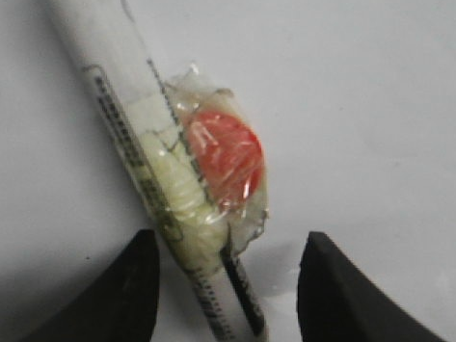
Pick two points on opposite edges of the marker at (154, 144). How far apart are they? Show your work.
Real size ~ 1.5 cm
Edges: (122, 160), (184, 131)
Apparent size = sqrt((184 - 122)**2 + (160 - 131)**2) = 68 px
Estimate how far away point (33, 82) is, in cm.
12.0
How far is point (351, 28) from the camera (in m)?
0.125
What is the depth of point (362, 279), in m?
0.091
